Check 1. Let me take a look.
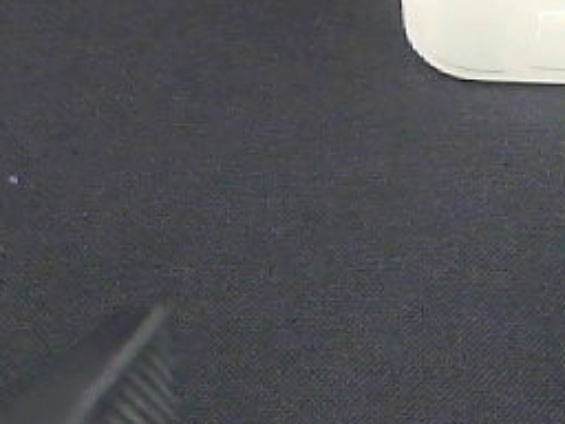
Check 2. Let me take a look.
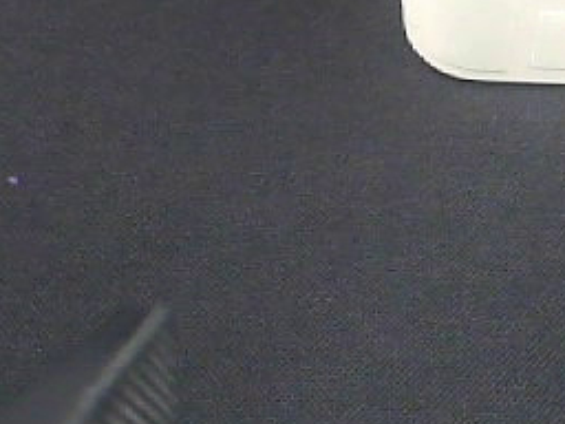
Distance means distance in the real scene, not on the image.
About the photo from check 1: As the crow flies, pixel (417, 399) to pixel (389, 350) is 2.0 cm.
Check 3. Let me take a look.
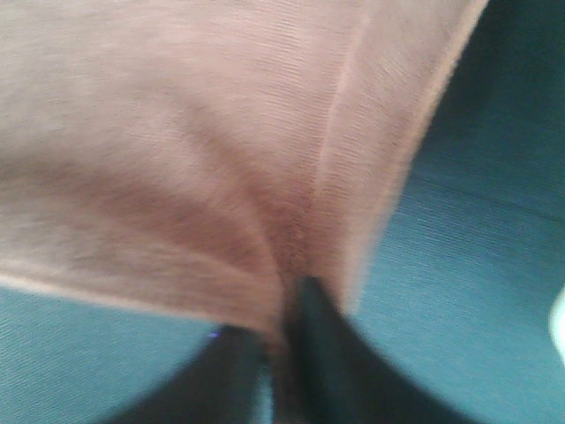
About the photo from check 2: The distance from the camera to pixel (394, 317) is 38.4 cm.
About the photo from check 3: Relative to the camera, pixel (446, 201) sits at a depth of 19.8 cm.
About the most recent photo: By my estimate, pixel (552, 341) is 22.1 cm from the camera.
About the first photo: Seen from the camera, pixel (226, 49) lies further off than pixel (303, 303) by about 6.7 cm.
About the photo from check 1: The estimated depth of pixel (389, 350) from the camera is 37.8 cm.
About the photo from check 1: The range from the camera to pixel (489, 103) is 43.2 cm.
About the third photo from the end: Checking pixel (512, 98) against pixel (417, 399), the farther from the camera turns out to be pixel (512, 98).
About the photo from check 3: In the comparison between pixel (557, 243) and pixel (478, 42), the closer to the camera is pixel (478, 42).
